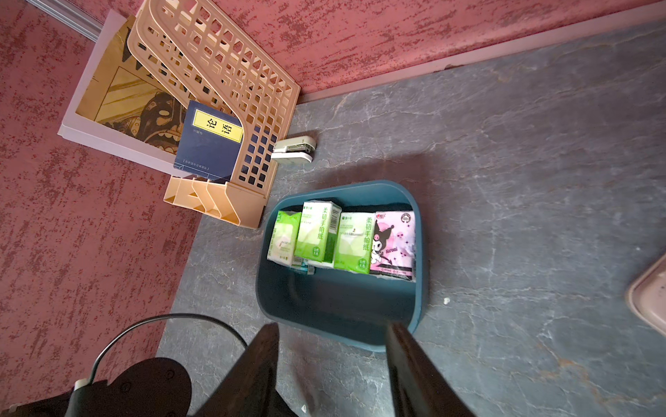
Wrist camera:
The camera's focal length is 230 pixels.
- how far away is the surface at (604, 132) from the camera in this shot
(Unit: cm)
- 21.2 cm.
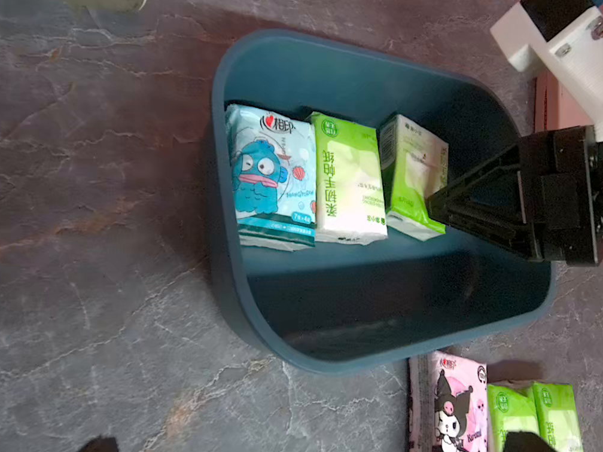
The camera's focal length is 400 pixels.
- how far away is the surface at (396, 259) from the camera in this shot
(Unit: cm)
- 29.4 cm.
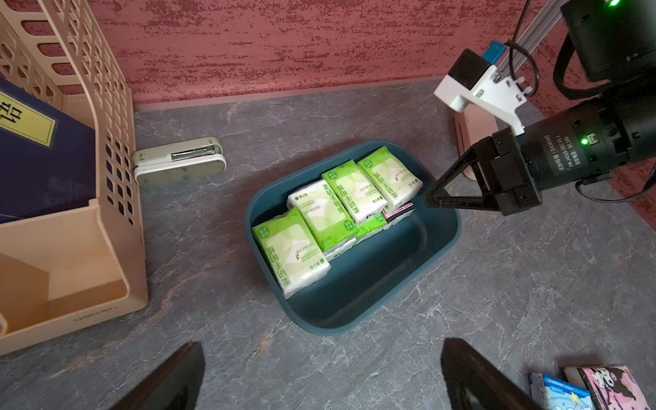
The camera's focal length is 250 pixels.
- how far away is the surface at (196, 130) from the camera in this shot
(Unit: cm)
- 37.7 cm.
